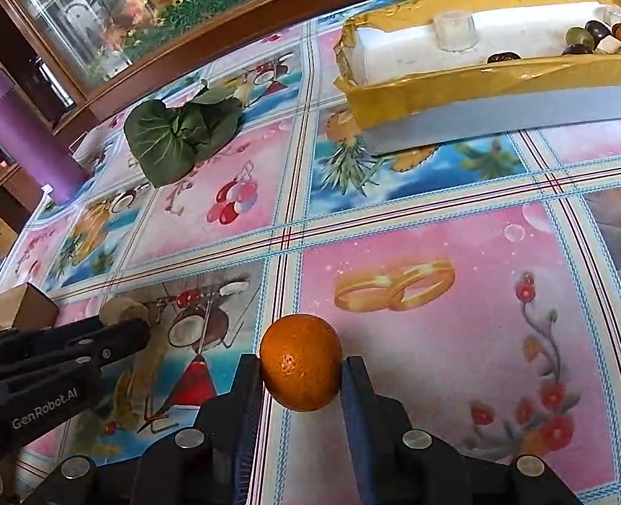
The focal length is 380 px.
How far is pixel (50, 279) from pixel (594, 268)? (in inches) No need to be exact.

17 inches

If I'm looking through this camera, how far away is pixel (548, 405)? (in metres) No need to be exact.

0.11 metres

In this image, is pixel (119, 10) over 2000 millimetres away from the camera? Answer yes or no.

no

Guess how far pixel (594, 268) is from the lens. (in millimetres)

128 millimetres

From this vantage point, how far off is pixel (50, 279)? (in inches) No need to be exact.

13 inches

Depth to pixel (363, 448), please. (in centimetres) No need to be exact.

7 centimetres

